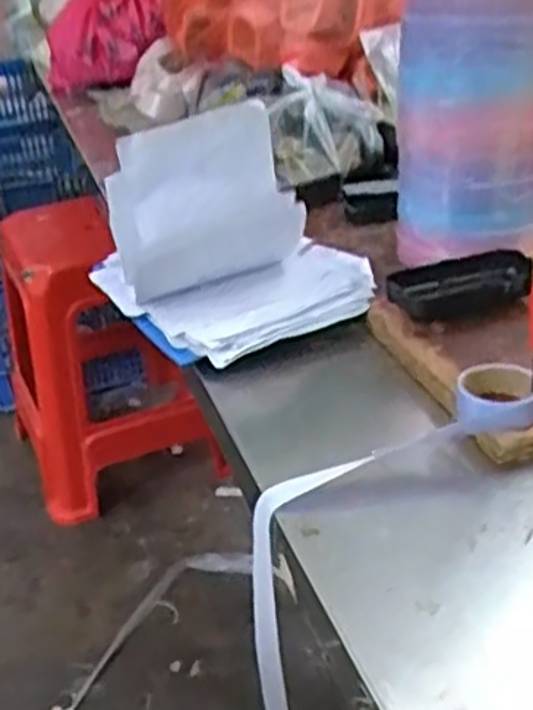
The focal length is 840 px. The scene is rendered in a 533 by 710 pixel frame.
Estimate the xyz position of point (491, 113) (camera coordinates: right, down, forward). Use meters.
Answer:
(0.154, -0.165, 0.631)

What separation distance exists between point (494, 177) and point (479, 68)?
0.248 ft

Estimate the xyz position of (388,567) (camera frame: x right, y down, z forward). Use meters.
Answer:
(0.066, 0.114, 0.449)

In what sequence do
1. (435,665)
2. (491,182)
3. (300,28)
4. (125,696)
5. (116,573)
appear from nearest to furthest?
(435,665)
(491,182)
(300,28)
(125,696)
(116,573)

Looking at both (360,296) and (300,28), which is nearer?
(360,296)

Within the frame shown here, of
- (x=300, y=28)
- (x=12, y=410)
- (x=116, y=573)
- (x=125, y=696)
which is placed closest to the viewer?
(x=300, y=28)

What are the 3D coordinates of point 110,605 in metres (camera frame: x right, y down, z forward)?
(-0.254, 0.408, 1.325)

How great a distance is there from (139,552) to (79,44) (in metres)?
0.824

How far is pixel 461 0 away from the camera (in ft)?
2.028

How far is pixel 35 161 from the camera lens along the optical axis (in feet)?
5.631

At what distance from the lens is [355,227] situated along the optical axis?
79.5cm

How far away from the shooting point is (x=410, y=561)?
44.9 cm

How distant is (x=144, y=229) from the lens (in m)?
0.673

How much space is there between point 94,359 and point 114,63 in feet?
2.362

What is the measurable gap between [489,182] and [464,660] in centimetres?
37.7

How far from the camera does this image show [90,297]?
1413 mm

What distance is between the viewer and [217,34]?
0.979m

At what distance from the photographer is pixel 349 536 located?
0.468 meters

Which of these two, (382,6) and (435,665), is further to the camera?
(382,6)

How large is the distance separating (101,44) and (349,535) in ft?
3.431

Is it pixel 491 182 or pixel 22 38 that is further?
pixel 22 38

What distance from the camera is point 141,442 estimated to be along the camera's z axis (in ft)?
4.943

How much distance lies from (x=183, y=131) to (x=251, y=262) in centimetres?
11.3
